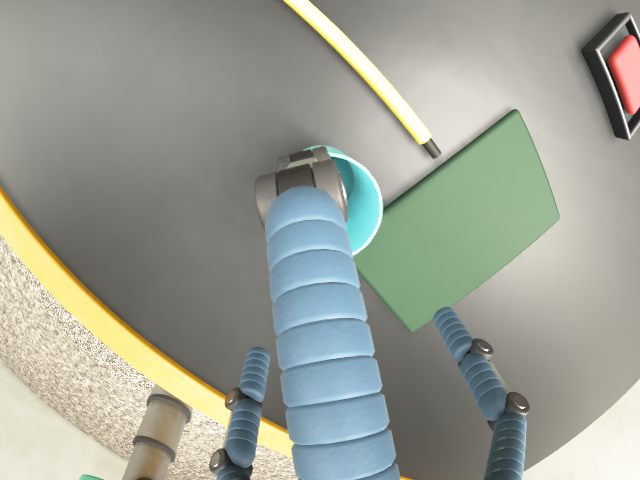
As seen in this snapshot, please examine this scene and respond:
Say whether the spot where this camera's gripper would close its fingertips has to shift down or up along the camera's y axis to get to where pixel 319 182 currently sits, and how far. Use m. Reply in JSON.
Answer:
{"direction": "up", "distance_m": 0.042}

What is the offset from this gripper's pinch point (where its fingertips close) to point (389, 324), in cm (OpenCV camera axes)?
(6.5, 6.2, 14.5)

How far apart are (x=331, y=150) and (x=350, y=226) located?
0.185ft

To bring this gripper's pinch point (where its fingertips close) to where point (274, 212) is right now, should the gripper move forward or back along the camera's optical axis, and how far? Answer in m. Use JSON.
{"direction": "back", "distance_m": 0.118}

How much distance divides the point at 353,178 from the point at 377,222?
8.2 centimetres

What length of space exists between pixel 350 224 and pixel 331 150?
56 millimetres

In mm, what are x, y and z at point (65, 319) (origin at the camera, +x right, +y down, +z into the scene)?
(-1576, 492, 1364)

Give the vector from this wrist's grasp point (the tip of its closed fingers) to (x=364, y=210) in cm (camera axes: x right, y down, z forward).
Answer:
(1.9, -5.1, 3.2)

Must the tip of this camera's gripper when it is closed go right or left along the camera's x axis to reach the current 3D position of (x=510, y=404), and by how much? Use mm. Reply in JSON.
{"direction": "right", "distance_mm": 74}

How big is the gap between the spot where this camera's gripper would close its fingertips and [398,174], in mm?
132

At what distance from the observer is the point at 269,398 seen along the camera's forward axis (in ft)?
1.198

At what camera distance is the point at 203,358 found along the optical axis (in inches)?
13.15

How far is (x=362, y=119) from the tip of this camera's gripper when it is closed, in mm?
146

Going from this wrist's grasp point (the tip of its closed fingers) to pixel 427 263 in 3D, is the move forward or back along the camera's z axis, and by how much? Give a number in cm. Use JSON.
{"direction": "forward", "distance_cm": 10.5}

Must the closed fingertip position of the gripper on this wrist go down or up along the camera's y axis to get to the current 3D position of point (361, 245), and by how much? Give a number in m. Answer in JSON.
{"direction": "up", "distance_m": 0.027}

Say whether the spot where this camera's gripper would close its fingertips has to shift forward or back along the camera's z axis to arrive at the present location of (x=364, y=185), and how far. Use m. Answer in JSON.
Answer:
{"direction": "forward", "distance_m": 0.033}

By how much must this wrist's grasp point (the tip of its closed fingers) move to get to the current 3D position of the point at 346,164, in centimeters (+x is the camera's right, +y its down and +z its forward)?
(1.0, -9.2, 6.8)

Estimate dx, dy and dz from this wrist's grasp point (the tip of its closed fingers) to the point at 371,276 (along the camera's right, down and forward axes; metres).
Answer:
(0.037, 0.004, 0.108)

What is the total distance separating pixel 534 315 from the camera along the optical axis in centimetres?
32.8

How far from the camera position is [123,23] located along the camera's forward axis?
18.6 centimetres
